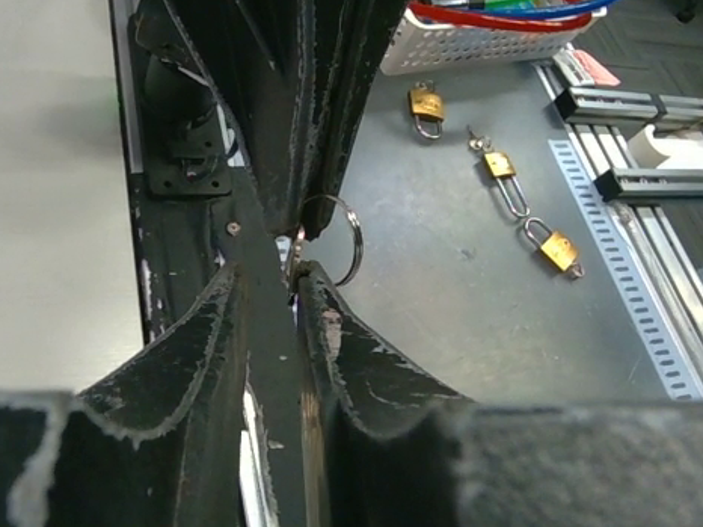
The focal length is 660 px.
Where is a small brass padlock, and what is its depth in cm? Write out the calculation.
Pixel: (554, 245)
Edges: (528, 219), (583, 274)
Size in the image = √((583 − 528)² + (274 − 219)²) = 78 px
True size ≈ 7.5 cm
Distance = focal length × true size ÷ size in the image = 660 × 7.5 ÷ 78 = 63.5 cm
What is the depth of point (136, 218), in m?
0.51
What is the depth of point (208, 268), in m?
0.51
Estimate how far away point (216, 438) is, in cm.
7.2
